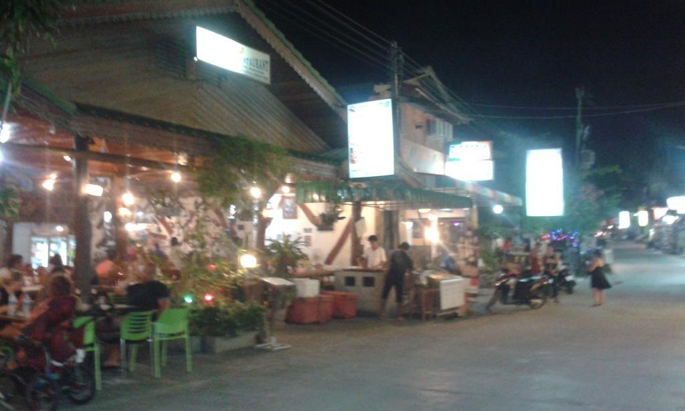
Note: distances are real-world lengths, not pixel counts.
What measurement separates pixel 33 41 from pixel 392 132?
8.69 m

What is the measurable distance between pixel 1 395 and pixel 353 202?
9333 millimetres

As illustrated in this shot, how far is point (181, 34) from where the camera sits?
12.8 m

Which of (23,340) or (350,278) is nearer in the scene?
(23,340)

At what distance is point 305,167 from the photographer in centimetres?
1534

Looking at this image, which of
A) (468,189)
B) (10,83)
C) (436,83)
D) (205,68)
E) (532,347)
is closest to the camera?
(10,83)

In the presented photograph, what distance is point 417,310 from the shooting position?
15.2m

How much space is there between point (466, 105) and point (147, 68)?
18.4 m

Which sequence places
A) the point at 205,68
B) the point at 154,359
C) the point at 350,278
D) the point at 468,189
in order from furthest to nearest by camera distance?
1. the point at 468,189
2. the point at 350,278
3. the point at 205,68
4. the point at 154,359

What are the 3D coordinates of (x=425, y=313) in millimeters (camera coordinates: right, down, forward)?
(1878, 2437, 14906)

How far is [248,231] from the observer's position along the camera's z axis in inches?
512

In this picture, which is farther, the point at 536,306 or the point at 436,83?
the point at 436,83

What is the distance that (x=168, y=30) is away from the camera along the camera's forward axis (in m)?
12.5

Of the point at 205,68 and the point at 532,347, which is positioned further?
the point at 205,68

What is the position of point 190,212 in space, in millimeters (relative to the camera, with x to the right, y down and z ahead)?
(-2683, 124, 11703)

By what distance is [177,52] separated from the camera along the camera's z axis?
42.0ft

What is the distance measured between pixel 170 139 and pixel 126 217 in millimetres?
2780

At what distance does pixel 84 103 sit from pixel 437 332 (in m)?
7.73

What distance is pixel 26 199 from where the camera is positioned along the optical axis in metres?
13.9

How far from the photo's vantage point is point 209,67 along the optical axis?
530 inches

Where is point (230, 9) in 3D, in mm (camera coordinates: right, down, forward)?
(-2236, -3904, 13188)

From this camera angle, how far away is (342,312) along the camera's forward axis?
49.4 feet

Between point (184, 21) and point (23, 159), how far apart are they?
154 inches
